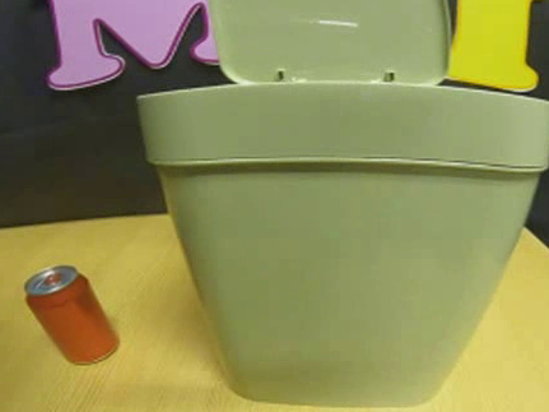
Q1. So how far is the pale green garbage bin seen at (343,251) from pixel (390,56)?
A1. I get 232 mm.

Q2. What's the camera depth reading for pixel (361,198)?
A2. The camera is 173 mm from pixel (361,198).

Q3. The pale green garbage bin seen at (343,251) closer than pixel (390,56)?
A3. Yep

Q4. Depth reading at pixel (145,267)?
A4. About 499 mm.

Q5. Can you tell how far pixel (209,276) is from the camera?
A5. Roughly 207 mm from the viewpoint.

